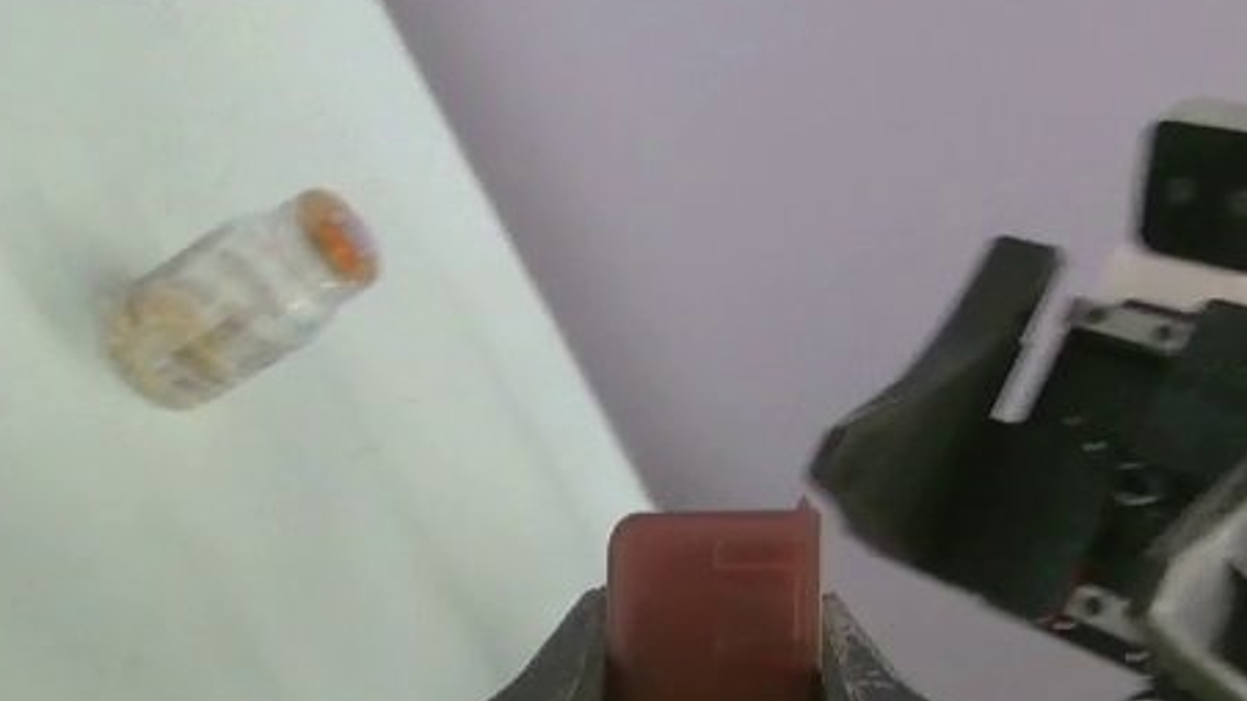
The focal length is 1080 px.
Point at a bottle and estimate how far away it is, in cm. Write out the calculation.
Position in the image: (266, 280)
Edges: (123, 370), (360, 224)
Apparent size = sqrt((360 - 123)^2 + (370 - 224)^2) = 278 px
Physical size: about 10.2 cm
Depth = focal length * physical size / apparent size = 1080 * 10.2 / 278 = 39.6 cm
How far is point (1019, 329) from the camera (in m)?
0.311
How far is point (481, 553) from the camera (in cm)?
55.3
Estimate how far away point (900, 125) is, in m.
0.723
